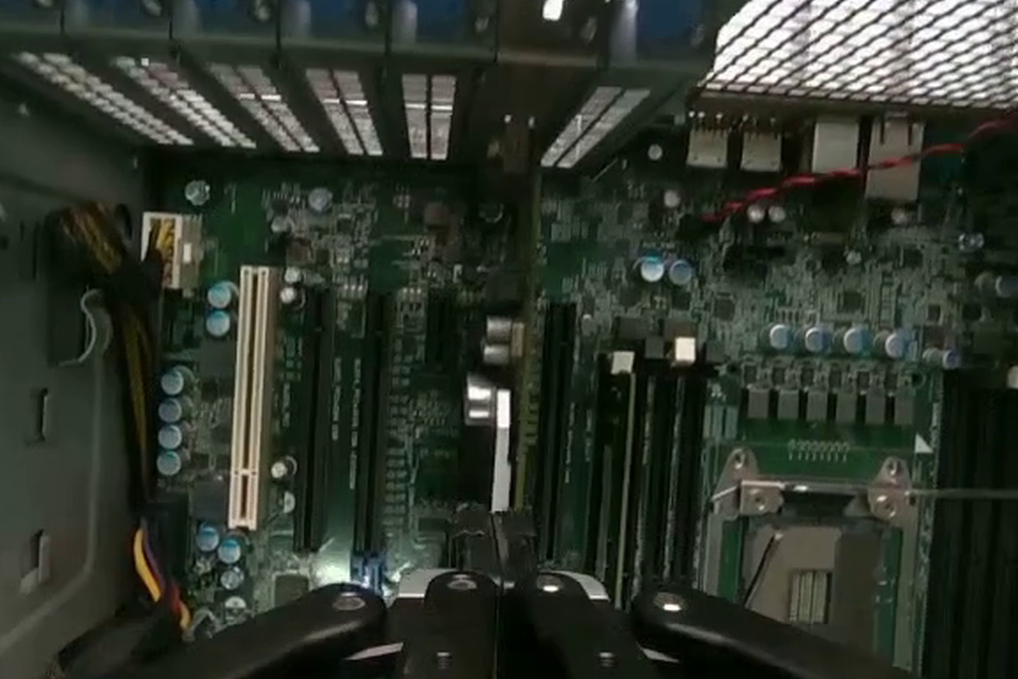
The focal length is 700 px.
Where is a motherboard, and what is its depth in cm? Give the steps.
Location: (615, 352)
Endpoints: (163, 355), (943, 397)
Span in pixels = √((943 - 163)² + (397 - 355)²) = 781 px
Real span ≈ 27.1 cm
Depth = focal length · real span / span in pixels = 700 · 27.1 / 781 = 24.3 cm
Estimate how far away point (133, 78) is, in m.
0.154
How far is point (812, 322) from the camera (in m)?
0.241
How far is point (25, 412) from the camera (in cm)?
17.3
